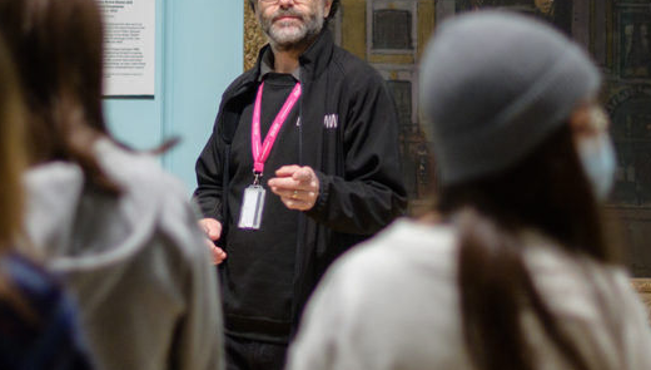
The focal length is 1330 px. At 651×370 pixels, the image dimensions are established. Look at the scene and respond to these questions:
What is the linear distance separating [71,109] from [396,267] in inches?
24.8

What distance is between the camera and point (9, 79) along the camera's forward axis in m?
1.68

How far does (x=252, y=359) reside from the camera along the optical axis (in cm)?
427

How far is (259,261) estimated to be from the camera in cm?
432

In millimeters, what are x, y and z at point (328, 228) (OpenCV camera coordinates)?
(10, 143, 4344)

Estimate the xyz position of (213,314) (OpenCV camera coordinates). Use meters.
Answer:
(-0.18, 0.21, 2.18)

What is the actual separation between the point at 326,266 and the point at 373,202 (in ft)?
1.03

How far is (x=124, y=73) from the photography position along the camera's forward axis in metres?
5.34

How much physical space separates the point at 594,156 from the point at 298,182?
216cm

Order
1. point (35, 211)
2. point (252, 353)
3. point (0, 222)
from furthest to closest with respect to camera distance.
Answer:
point (252, 353) → point (35, 211) → point (0, 222)

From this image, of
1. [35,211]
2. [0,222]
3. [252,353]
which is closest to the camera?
[0,222]

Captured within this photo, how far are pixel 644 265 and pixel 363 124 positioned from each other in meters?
1.69

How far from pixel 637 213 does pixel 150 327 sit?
374cm

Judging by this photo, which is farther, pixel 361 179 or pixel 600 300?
pixel 361 179

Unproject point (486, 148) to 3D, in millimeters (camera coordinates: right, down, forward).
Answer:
(214, -48, 1789)

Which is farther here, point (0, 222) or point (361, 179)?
point (361, 179)

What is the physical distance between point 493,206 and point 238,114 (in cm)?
288

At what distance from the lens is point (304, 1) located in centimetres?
453

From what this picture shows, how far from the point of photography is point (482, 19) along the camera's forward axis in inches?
72.6

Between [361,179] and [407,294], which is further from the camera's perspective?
[361,179]

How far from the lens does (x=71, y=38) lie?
6.90 ft

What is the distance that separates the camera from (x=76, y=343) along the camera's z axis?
1637 millimetres

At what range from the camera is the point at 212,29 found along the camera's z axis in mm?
5377
